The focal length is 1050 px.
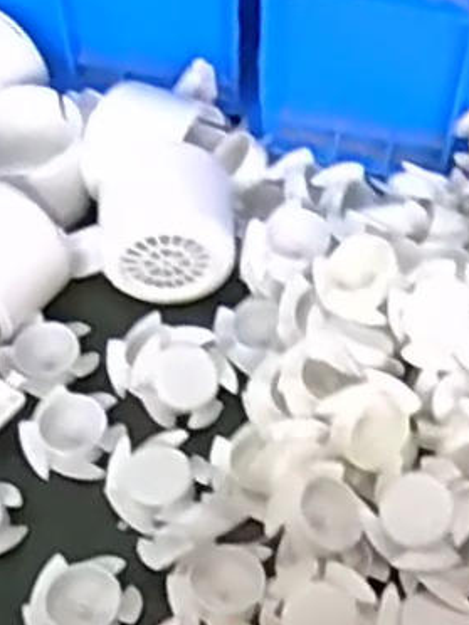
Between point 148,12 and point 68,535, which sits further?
point 148,12

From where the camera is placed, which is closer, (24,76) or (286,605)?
(286,605)

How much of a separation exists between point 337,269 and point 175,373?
0.255ft

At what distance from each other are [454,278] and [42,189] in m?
0.188

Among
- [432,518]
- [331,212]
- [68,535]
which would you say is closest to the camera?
[432,518]

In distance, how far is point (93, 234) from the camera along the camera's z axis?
1.535 feet

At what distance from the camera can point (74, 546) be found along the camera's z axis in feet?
1.344

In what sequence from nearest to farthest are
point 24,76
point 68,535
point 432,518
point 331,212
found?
point 432,518
point 68,535
point 331,212
point 24,76

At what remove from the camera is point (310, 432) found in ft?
1.298

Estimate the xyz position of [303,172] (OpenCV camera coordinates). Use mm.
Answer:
(31, -63, 481)

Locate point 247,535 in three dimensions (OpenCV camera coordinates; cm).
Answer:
(0.5, 8.2, 38.1)

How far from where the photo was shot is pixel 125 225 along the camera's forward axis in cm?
45.1

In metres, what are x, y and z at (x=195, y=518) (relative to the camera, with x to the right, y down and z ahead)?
(-0.014, 0.074, 0.373)

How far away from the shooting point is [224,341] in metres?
0.445

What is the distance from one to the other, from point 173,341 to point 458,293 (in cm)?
11.5

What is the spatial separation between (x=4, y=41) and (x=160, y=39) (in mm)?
79

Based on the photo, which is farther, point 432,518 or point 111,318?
point 111,318

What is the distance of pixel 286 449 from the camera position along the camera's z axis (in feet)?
1.287

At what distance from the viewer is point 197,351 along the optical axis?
1.413 ft

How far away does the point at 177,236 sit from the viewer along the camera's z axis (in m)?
0.445

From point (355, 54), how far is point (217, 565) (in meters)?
0.226

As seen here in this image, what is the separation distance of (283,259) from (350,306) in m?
0.046

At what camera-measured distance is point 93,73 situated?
545 millimetres
